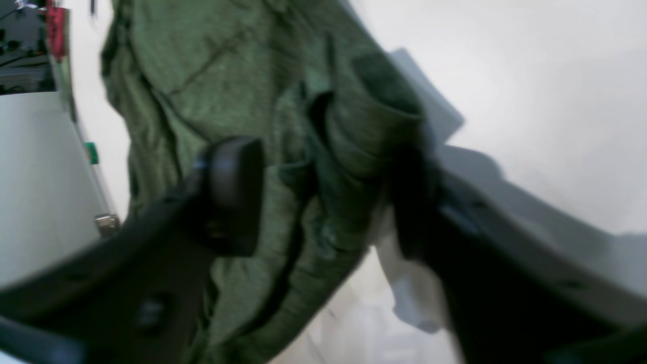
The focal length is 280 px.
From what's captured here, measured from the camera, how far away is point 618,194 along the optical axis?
0.068 meters

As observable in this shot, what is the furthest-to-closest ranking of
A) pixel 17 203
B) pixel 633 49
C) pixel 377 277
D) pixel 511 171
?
1. pixel 17 203
2. pixel 377 277
3. pixel 511 171
4. pixel 633 49

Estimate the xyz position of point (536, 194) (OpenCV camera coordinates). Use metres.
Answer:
(0.061, 0.004, 0.080)

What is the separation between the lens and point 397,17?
98 millimetres

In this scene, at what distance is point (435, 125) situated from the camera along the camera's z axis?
8.9 centimetres

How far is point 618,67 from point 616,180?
0.027 meters

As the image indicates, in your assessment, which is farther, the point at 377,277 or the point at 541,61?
the point at 377,277

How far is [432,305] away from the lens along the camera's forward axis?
0.112 metres

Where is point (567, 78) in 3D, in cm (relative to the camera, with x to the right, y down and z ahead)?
(6.2, -2.6, 7.0)

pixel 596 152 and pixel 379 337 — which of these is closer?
pixel 596 152

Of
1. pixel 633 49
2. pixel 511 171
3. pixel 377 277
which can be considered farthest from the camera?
pixel 377 277

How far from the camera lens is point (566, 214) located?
0.076 metres

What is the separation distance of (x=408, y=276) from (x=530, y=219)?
5.2cm

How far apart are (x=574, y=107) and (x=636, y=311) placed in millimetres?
50

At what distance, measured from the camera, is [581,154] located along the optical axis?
2.80 inches

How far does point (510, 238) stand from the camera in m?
0.062

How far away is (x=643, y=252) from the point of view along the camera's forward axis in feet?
0.219

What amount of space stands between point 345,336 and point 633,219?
132mm

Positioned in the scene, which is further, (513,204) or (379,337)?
(379,337)

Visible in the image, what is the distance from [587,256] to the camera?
0.075 m

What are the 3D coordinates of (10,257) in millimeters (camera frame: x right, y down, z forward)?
(-704, 169, 608)
